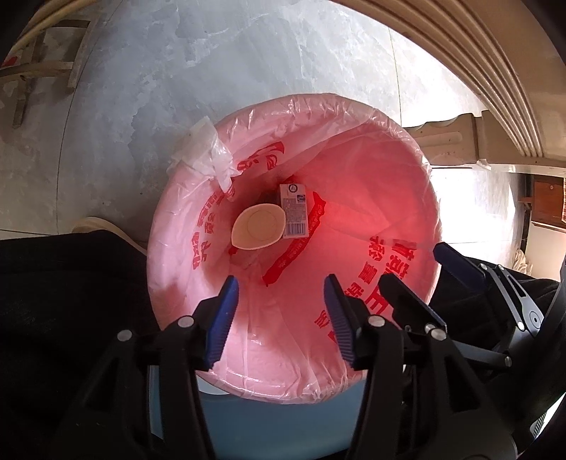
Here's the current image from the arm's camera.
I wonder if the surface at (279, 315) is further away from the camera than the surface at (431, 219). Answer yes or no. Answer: yes
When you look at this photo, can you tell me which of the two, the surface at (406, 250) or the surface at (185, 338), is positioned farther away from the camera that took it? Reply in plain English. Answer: The surface at (406, 250) is deeper.
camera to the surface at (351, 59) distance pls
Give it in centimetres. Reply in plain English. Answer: It's 39.8 cm away.
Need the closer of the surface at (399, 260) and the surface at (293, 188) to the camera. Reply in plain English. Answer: The surface at (399, 260) is the nearer one.
